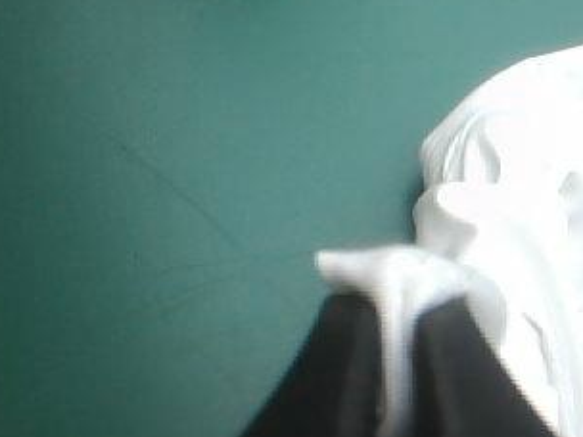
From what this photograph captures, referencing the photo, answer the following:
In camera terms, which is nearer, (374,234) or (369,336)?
(369,336)

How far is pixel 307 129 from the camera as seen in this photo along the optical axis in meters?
0.464

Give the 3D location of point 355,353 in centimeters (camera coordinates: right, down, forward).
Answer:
(0.7, 1.4, 10.0)

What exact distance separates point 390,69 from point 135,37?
130 millimetres

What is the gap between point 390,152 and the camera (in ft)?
1.508

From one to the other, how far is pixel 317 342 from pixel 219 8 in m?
0.408

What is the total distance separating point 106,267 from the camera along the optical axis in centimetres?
43.7

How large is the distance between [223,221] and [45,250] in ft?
0.256

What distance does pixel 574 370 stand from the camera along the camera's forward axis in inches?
14.29

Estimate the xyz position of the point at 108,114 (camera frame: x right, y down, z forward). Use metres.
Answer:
(-0.088, -0.051, 0.466)

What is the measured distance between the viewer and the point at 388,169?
0.456 meters

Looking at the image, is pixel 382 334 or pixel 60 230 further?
pixel 60 230

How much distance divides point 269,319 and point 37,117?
0.149 meters

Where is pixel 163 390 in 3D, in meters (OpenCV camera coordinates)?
(-0.052, 0.071, 0.417)

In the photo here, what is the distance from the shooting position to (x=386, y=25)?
488 mm

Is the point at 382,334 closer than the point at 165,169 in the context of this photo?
Yes

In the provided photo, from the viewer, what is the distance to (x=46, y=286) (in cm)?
43.4

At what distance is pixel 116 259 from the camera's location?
438mm

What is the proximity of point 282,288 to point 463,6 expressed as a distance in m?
0.183

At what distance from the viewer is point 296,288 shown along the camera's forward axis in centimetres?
43.3
